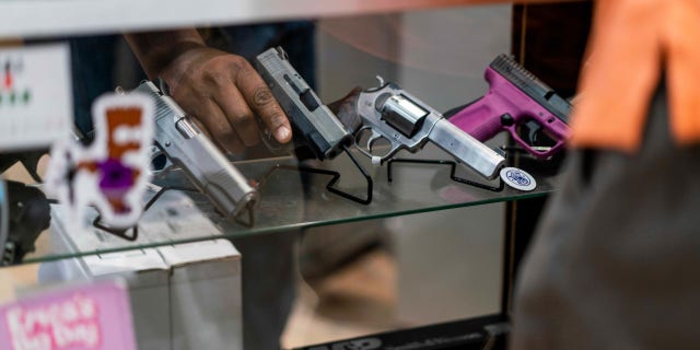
The cartoon sticker on glass @ (106, 163) is roughly 2.6 in across.
In camera coordinates, the cartoon sticker on glass @ (106, 163) has a depth of 39.3 in.
Along its longest axis, the cartoon sticker on glass @ (106, 163) measures 3.9 in.
